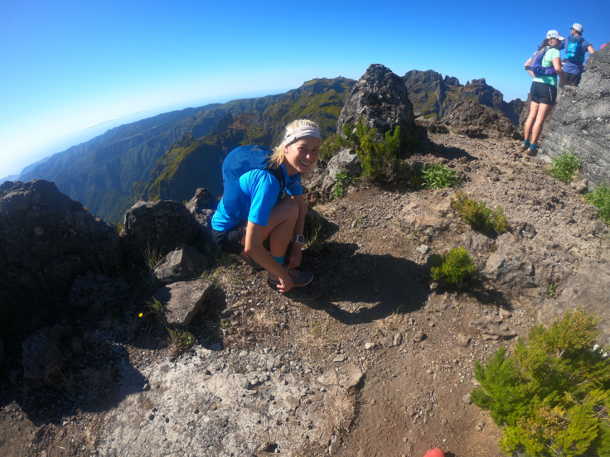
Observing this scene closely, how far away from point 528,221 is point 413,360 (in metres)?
3.05

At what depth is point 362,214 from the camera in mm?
5305

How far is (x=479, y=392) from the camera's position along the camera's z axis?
8.55ft

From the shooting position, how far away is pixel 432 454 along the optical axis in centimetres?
243

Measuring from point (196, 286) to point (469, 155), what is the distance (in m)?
6.96

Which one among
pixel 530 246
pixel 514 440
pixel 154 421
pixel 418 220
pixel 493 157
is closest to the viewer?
pixel 514 440

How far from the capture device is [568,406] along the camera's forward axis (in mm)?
2387

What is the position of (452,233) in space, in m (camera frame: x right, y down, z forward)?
(2.37, 0.07, 4.47)

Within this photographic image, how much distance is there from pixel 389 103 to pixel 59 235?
25.4 ft

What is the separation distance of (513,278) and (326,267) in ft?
8.12

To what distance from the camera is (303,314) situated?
3807mm

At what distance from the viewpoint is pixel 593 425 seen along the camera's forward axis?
2.01m

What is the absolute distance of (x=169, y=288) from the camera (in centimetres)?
394

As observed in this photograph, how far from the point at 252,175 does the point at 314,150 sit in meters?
0.82

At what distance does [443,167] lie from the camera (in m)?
5.97

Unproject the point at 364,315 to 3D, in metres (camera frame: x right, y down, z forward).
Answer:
(0.80, 1.17, 3.77)

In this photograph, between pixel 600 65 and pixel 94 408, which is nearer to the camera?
pixel 94 408

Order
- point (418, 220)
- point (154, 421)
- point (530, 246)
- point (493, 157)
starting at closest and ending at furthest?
point (154, 421) → point (530, 246) → point (418, 220) → point (493, 157)

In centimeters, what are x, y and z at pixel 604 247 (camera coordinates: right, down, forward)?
(413, 27, 385)

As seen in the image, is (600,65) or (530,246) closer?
(530,246)

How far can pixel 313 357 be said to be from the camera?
11.0 ft

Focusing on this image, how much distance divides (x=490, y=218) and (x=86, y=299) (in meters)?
5.93

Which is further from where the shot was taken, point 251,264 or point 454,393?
point 251,264
